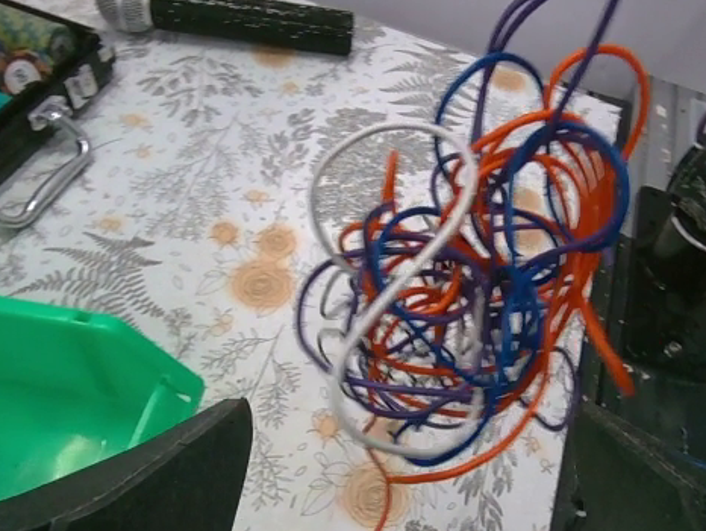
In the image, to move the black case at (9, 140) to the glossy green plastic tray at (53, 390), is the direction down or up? down
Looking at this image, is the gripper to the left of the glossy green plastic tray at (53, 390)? nope
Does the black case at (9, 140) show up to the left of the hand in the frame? yep
